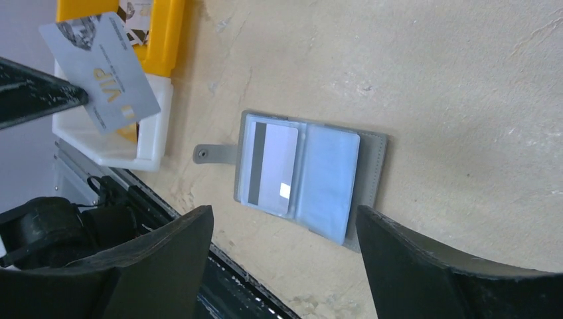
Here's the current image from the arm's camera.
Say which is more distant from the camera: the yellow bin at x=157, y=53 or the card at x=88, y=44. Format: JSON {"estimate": "yellow bin"}
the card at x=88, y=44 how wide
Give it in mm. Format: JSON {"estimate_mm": 52}
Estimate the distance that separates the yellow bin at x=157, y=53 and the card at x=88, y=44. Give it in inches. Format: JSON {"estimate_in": 4.7}
